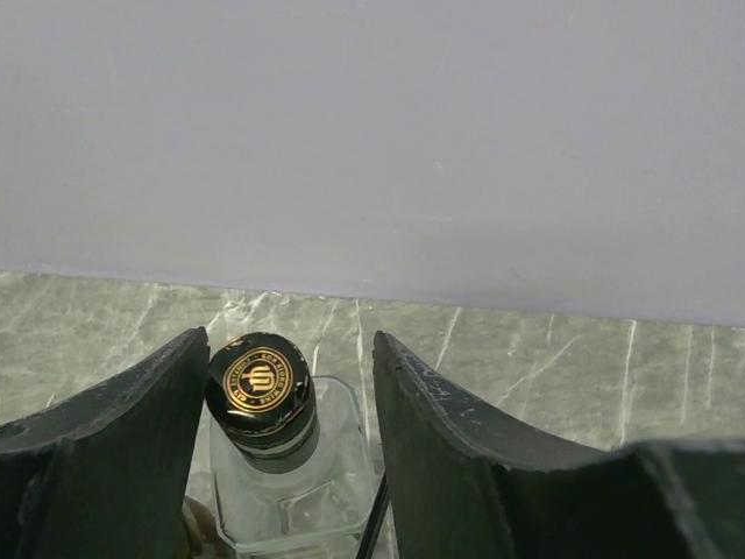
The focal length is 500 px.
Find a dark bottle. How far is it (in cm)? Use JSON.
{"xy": [259, 387], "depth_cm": 13.3}
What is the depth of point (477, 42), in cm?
25.3
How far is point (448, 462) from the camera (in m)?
0.068
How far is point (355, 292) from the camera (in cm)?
46.2
